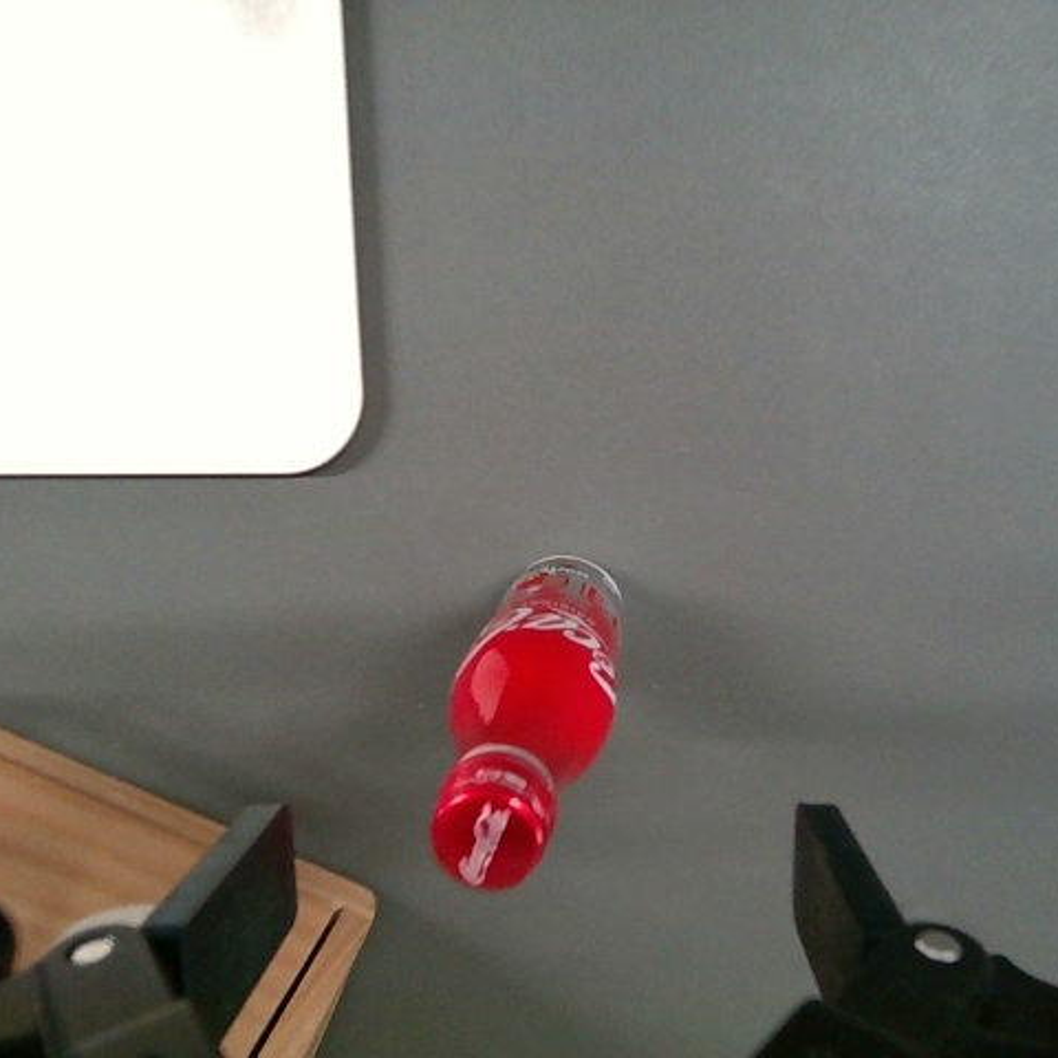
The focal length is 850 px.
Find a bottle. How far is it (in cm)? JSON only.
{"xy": [536, 682], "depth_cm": 25.3}
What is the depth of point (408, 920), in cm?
40.4
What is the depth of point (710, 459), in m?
0.360
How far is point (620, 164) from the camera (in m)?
0.341
